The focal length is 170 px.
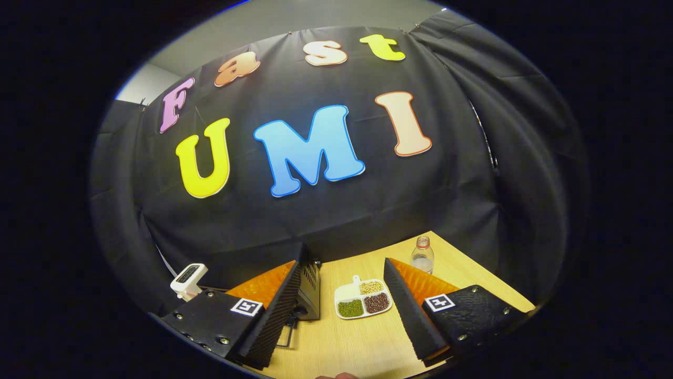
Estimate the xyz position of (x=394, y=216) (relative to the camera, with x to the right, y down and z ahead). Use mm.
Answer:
(219, 100, 614)

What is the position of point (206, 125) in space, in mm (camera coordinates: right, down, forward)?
(-528, -312, 468)

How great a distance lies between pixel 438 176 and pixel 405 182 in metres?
0.169

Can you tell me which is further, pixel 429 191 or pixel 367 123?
pixel 429 191

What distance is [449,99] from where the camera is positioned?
0.523 metres

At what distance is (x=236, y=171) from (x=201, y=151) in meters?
0.210

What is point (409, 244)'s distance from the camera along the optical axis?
60.8 cm

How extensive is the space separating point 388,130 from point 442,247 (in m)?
0.539

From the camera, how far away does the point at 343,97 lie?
51.8 cm

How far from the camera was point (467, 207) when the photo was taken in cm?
61.2

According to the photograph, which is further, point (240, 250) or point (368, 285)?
point (240, 250)

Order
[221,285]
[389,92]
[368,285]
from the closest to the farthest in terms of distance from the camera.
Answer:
1. [221,285]
2. [368,285]
3. [389,92]

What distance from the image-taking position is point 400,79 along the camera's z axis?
1.700 ft

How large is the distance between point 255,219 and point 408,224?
0.593 m

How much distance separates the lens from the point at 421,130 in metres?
0.561

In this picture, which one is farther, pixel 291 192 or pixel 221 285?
pixel 291 192

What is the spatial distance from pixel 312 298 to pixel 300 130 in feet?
1.896

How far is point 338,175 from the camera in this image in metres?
0.562

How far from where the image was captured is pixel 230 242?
0.558 metres

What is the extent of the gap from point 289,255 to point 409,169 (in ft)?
1.727

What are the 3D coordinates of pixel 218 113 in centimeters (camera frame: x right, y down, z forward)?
(-47.2, -36.1, 46.8)

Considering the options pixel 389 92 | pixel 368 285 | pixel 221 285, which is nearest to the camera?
pixel 221 285

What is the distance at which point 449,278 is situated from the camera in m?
0.356
